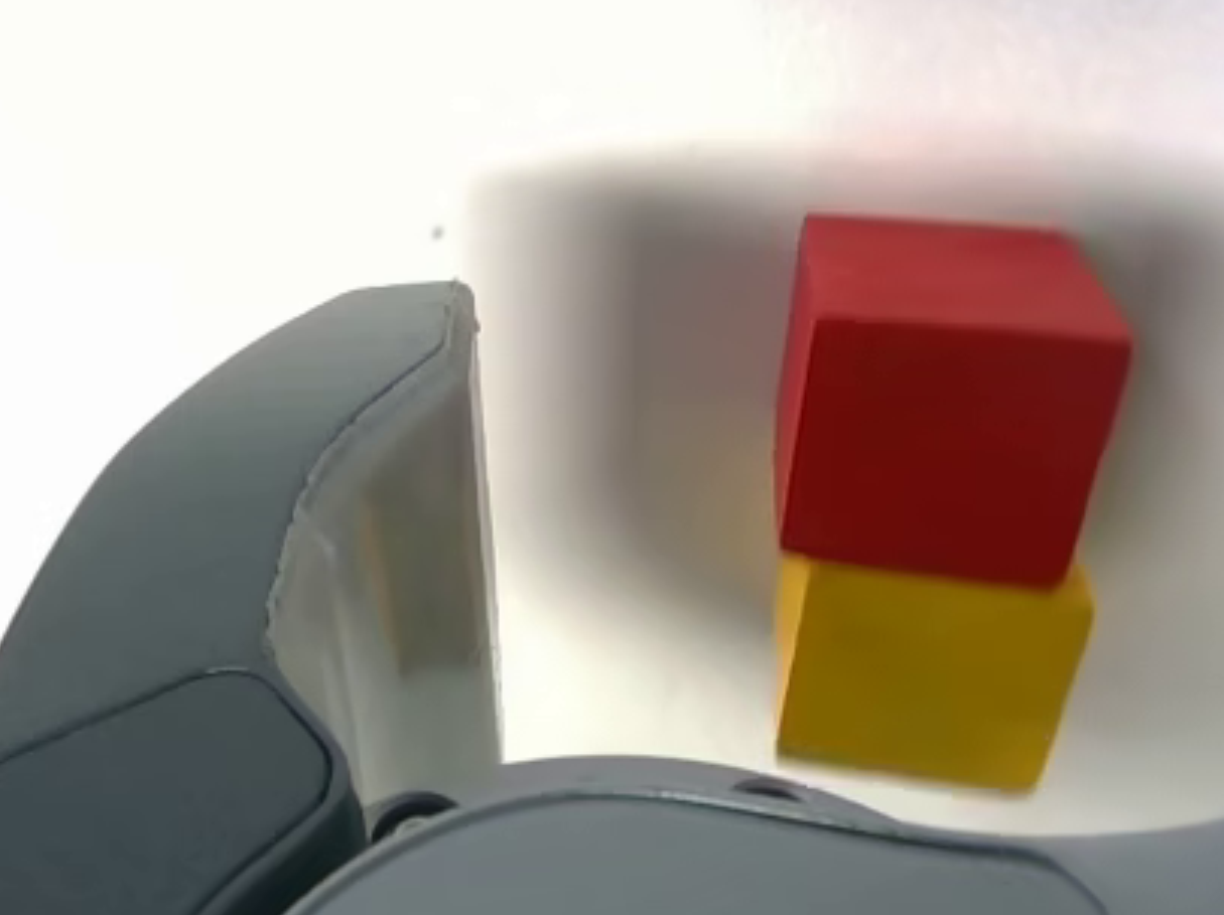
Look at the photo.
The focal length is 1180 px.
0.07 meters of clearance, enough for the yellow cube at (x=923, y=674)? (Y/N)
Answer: Y
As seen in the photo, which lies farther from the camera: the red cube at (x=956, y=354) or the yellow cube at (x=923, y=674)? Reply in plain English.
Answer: Comparing the red cube at (x=956, y=354) with the yellow cube at (x=923, y=674), the object at greater depth is the yellow cube.
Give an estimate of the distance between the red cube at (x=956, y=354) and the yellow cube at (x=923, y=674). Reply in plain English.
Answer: The 3D distance between the red cube at (x=956, y=354) and the yellow cube at (x=923, y=674) comes to 0.054 meters.
